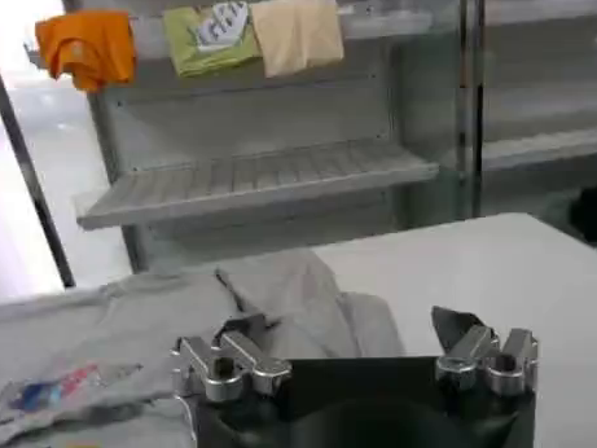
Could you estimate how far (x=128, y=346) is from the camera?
0.42 metres

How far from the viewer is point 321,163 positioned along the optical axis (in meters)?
1.25

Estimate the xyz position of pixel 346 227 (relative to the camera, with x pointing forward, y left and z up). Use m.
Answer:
(1.508, -0.172, -0.011)

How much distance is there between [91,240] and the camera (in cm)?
155.7

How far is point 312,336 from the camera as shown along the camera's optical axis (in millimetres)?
390

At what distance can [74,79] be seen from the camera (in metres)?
0.98

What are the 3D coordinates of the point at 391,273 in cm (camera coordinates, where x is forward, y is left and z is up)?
(48.1, -10.7, -5.7)

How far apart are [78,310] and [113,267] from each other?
1.15 metres

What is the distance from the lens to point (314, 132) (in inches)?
56.41

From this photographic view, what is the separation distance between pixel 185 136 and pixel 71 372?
1095mm

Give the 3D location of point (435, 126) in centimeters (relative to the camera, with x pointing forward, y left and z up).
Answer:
(111.3, -36.6, 26.0)

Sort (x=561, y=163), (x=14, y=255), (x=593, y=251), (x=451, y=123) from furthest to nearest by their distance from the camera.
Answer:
1. (x=14, y=255)
2. (x=561, y=163)
3. (x=451, y=123)
4. (x=593, y=251)

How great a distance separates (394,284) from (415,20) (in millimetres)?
810

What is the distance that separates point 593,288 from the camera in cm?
39.4

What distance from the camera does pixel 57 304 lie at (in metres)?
0.52

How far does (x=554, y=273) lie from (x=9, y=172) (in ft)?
5.82

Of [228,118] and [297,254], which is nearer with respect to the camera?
[297,254]

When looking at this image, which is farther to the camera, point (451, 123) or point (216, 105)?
point (216, 105)

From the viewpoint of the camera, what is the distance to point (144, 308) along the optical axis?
0.49 metres

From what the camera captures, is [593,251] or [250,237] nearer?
[593,251]

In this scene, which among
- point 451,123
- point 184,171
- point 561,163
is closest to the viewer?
point 451,123

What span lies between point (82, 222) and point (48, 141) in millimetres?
690

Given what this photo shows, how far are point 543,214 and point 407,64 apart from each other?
0.80m
